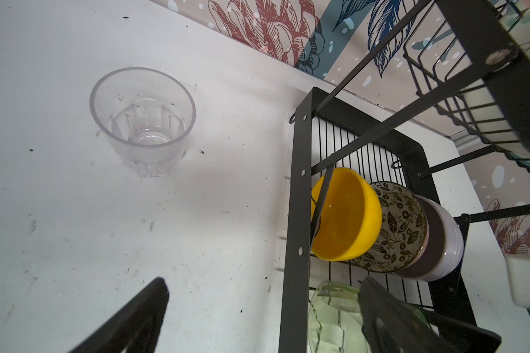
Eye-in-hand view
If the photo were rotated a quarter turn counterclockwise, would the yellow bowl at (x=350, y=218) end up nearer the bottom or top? Top.
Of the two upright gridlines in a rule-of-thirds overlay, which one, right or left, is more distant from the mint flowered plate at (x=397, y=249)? Left.
